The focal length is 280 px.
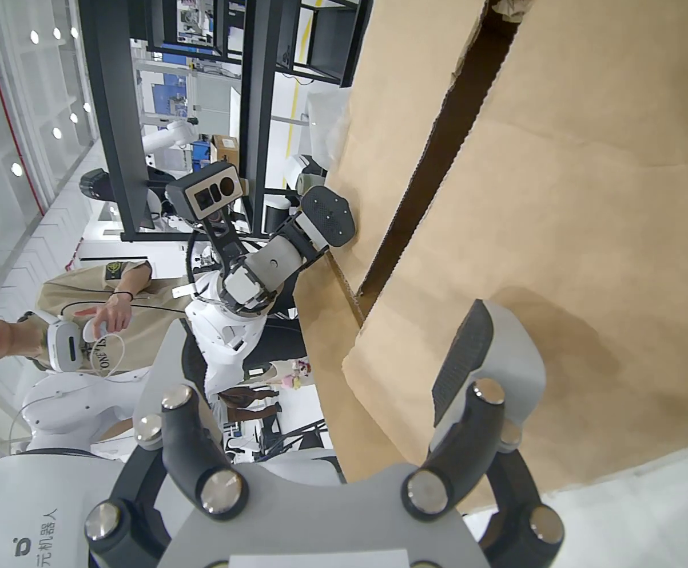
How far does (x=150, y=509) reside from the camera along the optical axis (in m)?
0.06

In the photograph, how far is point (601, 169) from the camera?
0.09 metres

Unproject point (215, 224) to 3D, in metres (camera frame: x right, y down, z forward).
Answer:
(-0.138, -0.060, 0.288)

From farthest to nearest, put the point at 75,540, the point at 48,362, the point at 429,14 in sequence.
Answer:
the point at 48,362 → the point at 75,540 → the point at 429,14

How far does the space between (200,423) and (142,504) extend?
0.02m

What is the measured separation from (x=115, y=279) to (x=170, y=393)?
3.493 feet

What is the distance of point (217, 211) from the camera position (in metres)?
0.28

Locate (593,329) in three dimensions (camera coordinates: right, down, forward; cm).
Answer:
(8.9, 1.7, 9.5)

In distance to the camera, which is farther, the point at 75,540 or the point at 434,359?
the point at 75,540

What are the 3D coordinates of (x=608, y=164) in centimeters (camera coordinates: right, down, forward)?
(8.5, -3.8, 8.4)

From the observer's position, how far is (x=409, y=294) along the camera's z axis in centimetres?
16.8

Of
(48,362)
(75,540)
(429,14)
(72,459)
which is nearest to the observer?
(429,14)

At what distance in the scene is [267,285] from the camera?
26.9cm

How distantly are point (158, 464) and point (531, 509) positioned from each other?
98mm

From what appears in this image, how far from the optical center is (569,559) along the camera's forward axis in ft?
0.78

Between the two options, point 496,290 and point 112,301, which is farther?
point 112,301

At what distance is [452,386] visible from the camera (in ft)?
0.27

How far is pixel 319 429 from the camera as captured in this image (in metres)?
1.15

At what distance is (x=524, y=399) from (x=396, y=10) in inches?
9.18

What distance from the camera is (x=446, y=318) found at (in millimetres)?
148

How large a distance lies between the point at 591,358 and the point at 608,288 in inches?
1.06

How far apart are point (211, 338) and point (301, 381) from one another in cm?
89.5

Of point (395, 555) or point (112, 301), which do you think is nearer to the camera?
point (395, 555)
